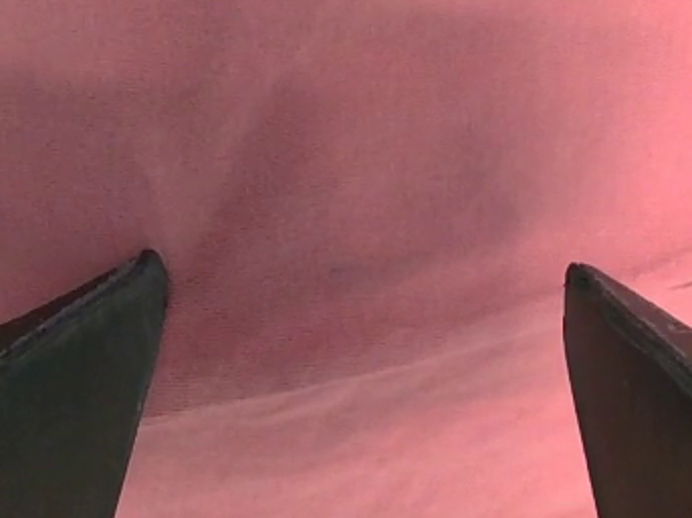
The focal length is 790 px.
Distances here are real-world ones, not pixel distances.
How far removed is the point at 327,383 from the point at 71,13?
96mm

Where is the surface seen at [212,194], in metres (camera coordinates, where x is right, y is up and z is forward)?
(-0.024, 0.012, 0.147)

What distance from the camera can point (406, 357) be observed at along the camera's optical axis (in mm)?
181

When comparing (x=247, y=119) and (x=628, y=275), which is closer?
(x=247, y=119)

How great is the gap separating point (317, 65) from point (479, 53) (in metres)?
0.034

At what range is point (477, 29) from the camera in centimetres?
15.1

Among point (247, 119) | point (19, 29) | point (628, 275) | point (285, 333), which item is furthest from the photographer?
point (628, 275)

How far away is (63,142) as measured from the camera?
0.131 metres

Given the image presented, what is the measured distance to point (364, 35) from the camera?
0.143 metres

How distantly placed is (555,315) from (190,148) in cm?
10.1

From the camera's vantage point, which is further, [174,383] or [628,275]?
[628,275]

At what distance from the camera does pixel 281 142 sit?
0.147 meters

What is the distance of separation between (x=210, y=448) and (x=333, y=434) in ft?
0.095

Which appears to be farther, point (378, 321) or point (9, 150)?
point (378, 321)

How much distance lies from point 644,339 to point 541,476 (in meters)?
0.135

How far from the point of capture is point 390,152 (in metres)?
0.155

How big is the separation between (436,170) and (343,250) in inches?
0.99

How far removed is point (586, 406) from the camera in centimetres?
13.2

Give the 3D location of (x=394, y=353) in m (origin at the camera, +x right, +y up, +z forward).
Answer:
(0.011, -0.021, 0.178)

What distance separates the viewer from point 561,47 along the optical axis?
0.526 feet

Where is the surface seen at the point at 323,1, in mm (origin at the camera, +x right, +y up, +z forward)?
(-4, 45, 134)

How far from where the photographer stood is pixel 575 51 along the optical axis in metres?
0.162

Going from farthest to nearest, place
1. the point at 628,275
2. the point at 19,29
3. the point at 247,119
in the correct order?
the point at 628,275
the point at 247,119
the point at 19,29
